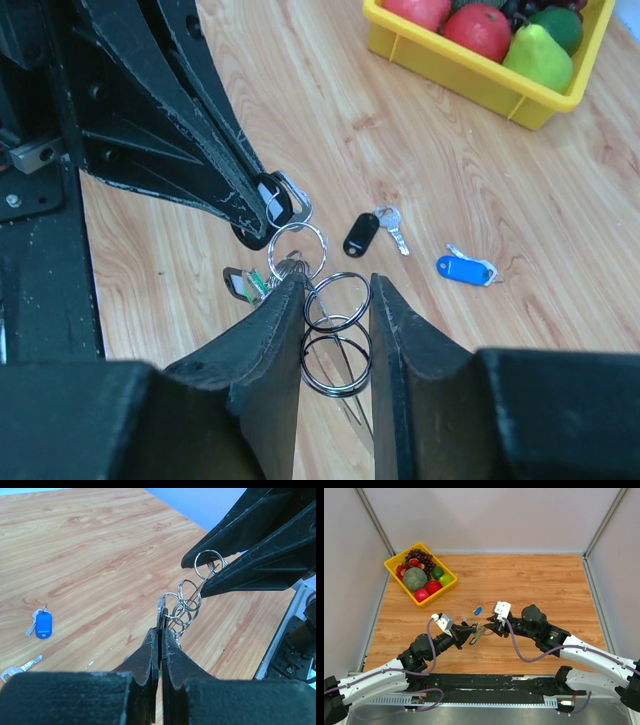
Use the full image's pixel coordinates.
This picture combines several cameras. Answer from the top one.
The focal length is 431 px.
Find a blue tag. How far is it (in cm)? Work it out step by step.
Position in the image: (465, 268)
Opposite edges: (437, 264), (489, 277)
Apparent size = √((489 − 437)² + (277 − 264)²) = 54 px
Real size ≈ 4.9 cm
Depth = focal length × real size ÷ apparent size = 431 × 4.9 ÷ 54 = 39.1 cm
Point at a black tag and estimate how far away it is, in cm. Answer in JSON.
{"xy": [361, 233], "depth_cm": 39.7}
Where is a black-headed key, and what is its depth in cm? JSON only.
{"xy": [271, 200], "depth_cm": 17.0}
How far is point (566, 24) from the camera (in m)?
0.479
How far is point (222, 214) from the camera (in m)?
0.180
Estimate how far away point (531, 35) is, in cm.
42.0
